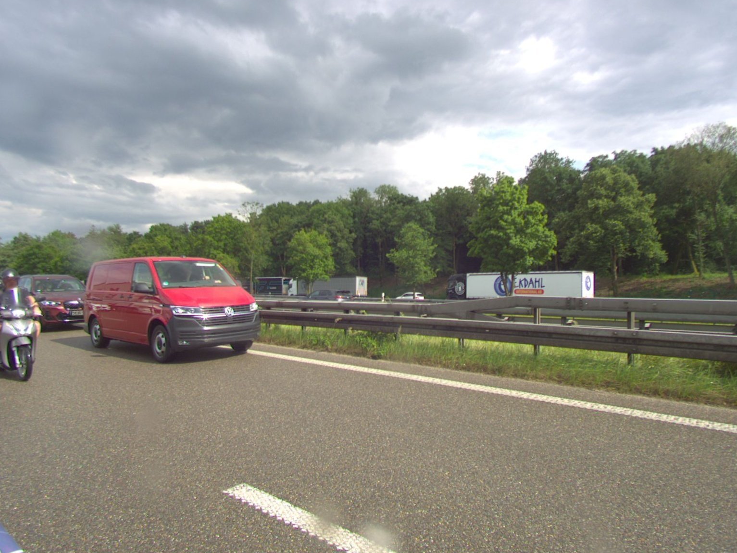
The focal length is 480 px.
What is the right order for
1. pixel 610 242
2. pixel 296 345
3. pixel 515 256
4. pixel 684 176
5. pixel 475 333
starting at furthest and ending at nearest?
pixel 684 176 > pixel 610 242 > pixel 515 256 > pixel 296 345 > pixel 475 333

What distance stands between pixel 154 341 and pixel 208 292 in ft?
4.16

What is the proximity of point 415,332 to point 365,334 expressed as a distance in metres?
1.55

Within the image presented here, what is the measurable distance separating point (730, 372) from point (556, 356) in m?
2.01

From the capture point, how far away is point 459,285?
191 feet

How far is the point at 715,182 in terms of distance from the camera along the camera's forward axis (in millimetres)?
51373

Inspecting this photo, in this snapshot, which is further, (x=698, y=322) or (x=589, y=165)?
(x=589, y=165)

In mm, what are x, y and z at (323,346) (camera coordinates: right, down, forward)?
(-939, 1392, 9796)

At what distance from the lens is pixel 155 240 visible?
7829 cm

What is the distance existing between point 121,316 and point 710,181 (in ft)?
196

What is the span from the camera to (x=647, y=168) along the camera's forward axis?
61.7 m

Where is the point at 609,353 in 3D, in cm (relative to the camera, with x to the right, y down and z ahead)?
(359, 112, 726)

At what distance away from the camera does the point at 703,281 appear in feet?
179

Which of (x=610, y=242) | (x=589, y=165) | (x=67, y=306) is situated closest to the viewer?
(x=67, y=306)

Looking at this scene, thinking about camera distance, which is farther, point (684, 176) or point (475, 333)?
point (684, 176)

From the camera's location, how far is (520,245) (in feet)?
119

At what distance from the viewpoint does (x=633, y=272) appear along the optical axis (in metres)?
74.3

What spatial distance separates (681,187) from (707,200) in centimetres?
329

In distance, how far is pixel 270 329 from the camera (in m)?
11.2

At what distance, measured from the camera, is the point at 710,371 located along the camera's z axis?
6198mm

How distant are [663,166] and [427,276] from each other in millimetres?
32774

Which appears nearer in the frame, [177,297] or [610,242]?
[177,297]

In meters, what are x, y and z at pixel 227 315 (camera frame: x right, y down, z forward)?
(-2.54, 0.68, 8.53)
